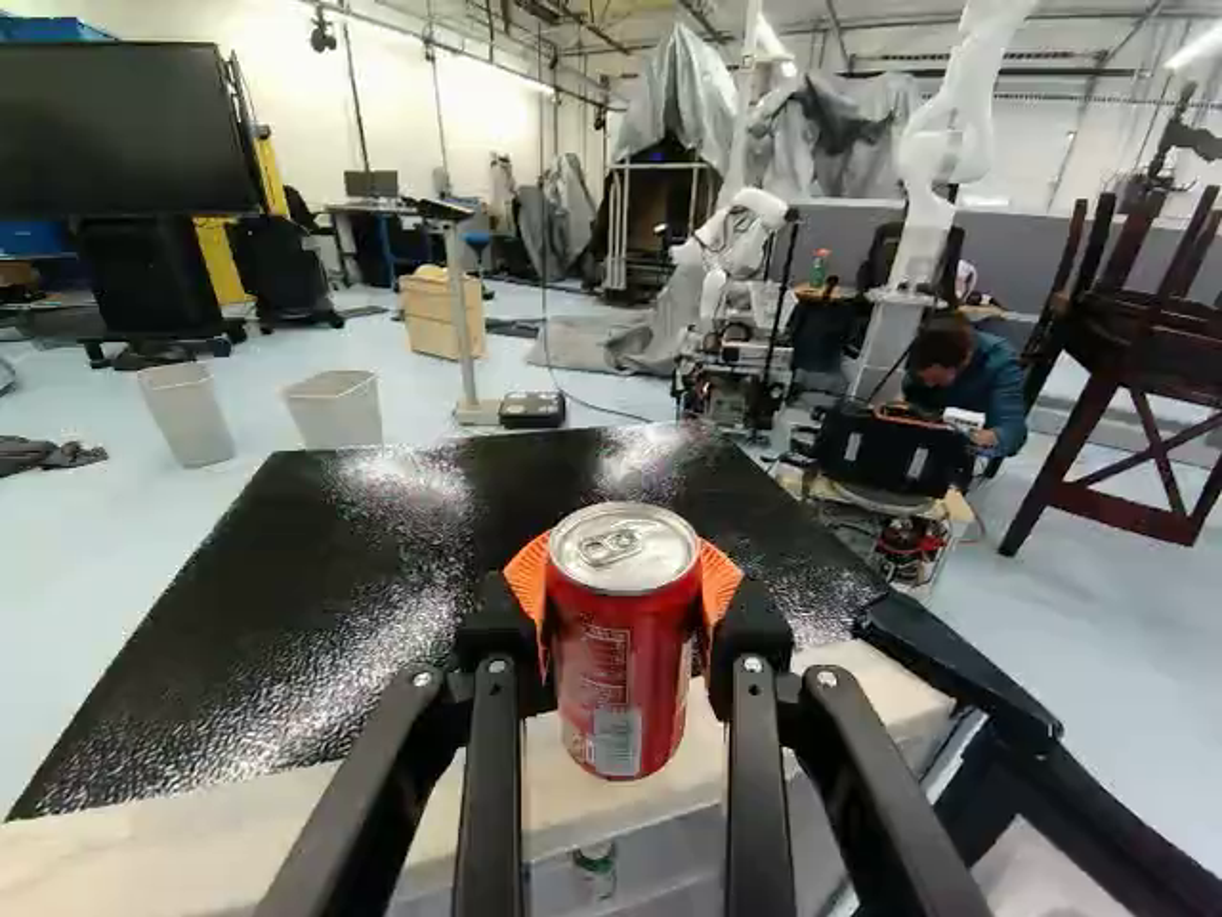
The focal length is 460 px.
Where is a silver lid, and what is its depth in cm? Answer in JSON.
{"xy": [621, 549], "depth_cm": 16.6}
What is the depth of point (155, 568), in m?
1.400
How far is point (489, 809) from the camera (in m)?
0.091
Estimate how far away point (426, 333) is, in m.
3.429
